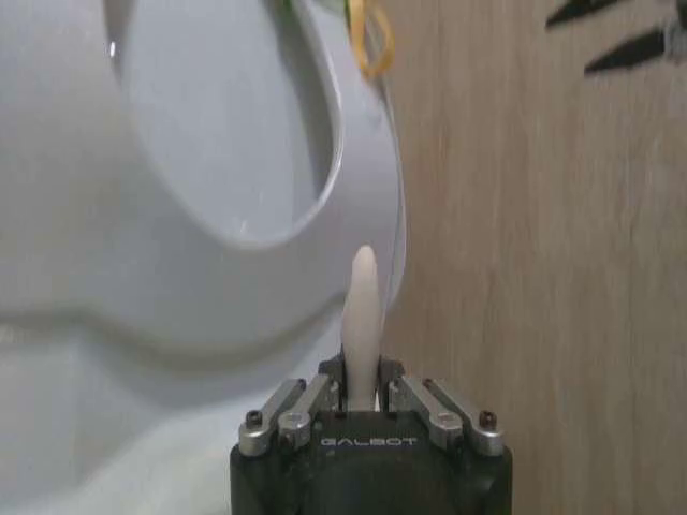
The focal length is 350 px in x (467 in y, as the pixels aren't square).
<question>What distance separates the toilet brush at [362, 310] from the camera?</question>
<answer>around 18.0 cm</answer>
<question>Depth reading at the spot at pixel [399, 134]?</question>
<answer>around 74.8 cm</answer>
<question>Which is closer to where the photo was taken from, the spot at pixel [399, 388] or the spot at pixel [541, 227]?</question>
<answer>the spot at pixel [399, 388]</answer>
<question>How far does the spot at pixel [600, 123] lie from the point of view of this shot?</question>
<answer>around 50.2 cm</answer>
<question>So how far is the toilet brush at [362, 310] from the spot at pixel [541, 227]?</question>
<answer>around 48.3 cm</answer>
<question>How far off is the spot at pixel [471, 56] from whoever took this picture?</question>
<answer>around 64.2 cm</answer>
<question>Please tell me the depth of the spot at pixel [333, 194] as seen from the camera.</question>
<answer>around 33.0 cm</answer>
